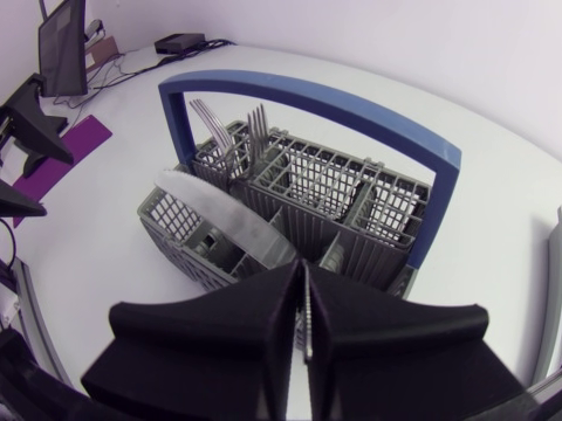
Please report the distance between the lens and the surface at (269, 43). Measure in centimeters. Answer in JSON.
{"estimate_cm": 75.7}
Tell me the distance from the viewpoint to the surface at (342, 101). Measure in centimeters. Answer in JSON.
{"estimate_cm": 11.3}
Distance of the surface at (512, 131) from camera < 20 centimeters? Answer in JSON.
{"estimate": false}
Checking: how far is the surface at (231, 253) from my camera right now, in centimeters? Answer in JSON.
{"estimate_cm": 24.2}
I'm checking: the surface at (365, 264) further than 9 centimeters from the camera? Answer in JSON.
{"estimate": true}
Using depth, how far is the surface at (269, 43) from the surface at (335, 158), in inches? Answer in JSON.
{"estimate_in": 28.9}
